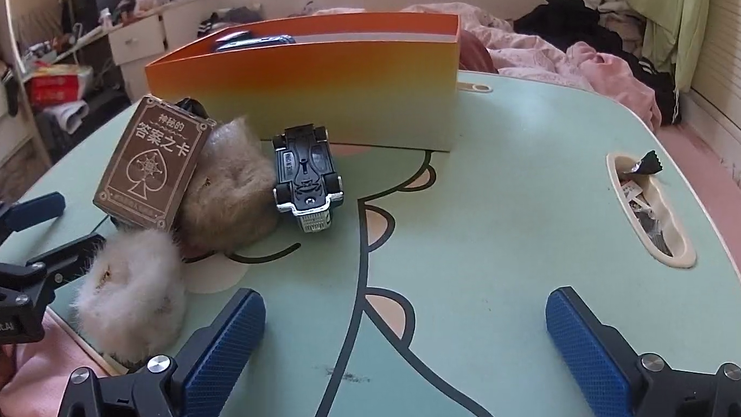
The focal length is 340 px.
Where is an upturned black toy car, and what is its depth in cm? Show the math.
Location: (309, 174)
Opposite edges: (275, 185), (336, 173)
Size in pixels = √((336 − 275)² + (185 − 173)²) = 62 px
Real size ≈ 2.8 cm
Depth = focal length × real size ÷ size in pixels = 340 × 2.8 ÷ 62 = 15.4 cm
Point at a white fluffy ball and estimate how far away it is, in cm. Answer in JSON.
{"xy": [130, 294], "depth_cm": 8.7}
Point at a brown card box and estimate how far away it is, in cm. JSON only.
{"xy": [154, 163], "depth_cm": 11.6}
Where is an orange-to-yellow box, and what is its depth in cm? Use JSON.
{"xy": [320, 87], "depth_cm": 18.8}
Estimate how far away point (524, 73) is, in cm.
48.2
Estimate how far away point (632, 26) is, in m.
0.872
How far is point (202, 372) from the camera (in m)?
0.063
